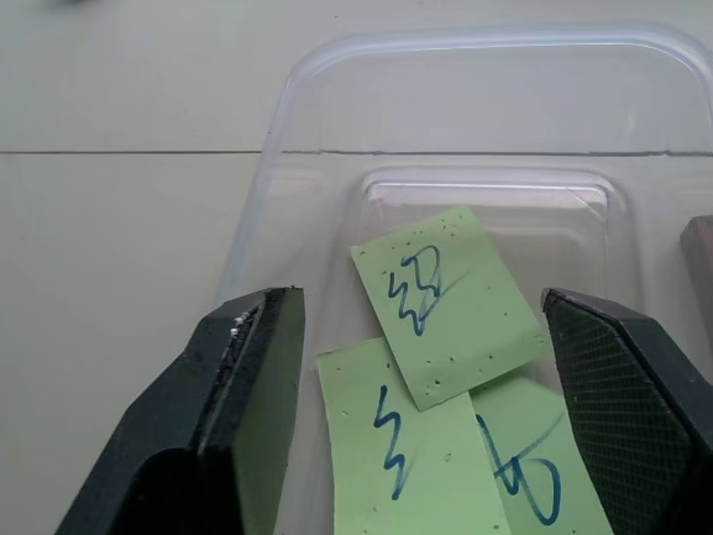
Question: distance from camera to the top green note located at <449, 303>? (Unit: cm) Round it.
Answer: Looking through the camera, the top green note located at <449, 303> is about 17 centimetres away.

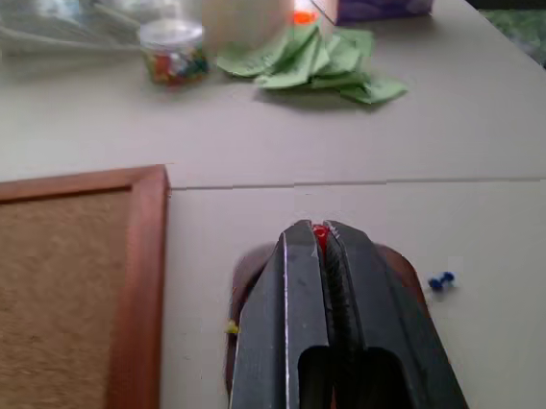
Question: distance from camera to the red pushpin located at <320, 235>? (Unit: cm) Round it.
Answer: Looking through the camera, the red pushpin located at <320, 235> is about 9 centimetres away.

